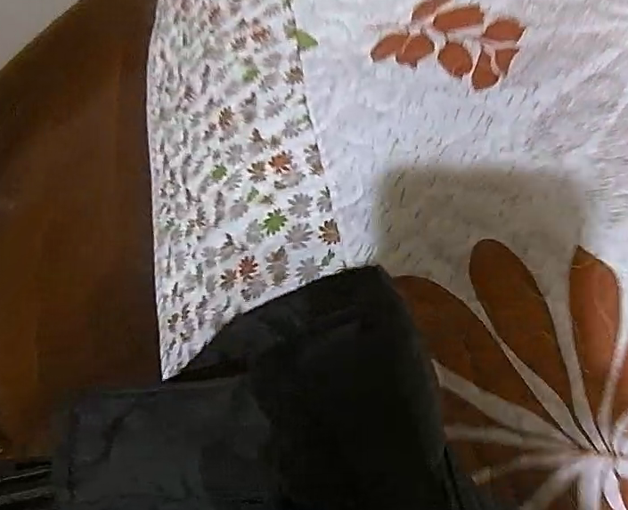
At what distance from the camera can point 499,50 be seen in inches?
9.98

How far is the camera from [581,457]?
0.203 metres

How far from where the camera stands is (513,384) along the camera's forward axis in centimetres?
22.3

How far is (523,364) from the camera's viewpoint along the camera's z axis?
223mm

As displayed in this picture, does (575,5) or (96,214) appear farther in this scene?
(96,214)

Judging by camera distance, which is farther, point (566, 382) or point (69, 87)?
point (69, 87)

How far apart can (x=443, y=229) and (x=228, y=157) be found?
13.8cm

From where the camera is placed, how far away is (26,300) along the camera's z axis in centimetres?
122.3

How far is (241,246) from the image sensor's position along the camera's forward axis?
30.2 cm

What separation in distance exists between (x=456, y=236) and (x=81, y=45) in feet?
4.653

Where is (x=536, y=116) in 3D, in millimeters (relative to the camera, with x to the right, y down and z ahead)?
(105, -69, 242)

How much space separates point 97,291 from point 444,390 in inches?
39.74

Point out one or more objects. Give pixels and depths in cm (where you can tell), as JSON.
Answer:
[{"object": "wooden floor", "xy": [60, 182], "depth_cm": 126.0}, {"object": "pants", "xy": [354, 413]}]

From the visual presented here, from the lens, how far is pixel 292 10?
1.069 feet

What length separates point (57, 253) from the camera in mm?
1198

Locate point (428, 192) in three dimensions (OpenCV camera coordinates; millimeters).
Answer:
(54, -30, 256)

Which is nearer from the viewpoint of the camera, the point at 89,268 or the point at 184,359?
the point at 184,359

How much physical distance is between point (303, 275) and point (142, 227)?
87.6cm
